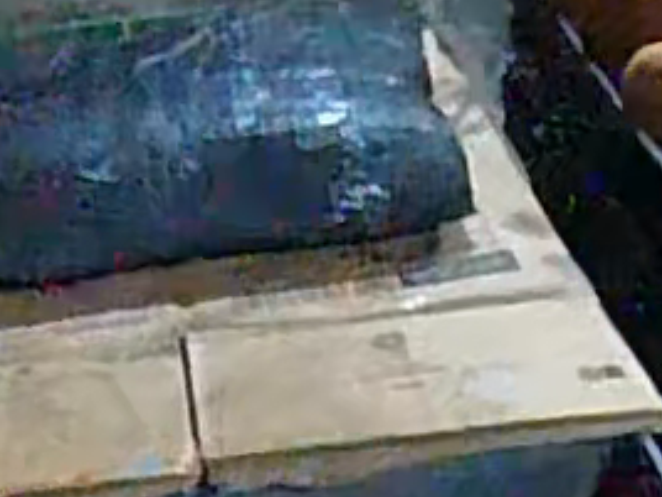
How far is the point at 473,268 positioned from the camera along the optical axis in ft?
2.80

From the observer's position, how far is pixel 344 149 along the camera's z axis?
873 mm

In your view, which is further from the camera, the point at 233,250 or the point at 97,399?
the point at 233,250

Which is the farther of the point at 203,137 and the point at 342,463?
the point at 203,137

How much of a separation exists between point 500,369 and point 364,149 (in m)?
0.18

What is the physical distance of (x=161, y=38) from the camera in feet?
3.07

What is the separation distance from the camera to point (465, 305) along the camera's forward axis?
32.22 inches

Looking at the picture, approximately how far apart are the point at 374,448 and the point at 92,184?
263 mm

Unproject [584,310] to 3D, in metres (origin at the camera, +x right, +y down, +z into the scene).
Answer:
(0.142, 0.035, 0.814)

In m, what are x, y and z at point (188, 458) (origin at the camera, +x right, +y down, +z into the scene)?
(-0.072, 0.106, 0.730)

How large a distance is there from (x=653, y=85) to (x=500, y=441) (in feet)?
1.40

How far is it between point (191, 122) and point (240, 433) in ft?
0.75

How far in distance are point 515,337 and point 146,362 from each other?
0.20 m

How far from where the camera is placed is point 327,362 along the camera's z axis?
2.565ft

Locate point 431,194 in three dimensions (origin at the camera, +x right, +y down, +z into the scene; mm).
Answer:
(61, -33, 887)

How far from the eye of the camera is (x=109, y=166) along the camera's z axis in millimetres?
881

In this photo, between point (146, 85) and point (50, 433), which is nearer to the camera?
point (50, 433)

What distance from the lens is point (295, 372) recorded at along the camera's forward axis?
0.78m

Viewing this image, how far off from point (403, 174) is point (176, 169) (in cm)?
13.8

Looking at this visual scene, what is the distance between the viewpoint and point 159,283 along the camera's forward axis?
0.85m

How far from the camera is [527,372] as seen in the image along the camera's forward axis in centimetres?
75.9
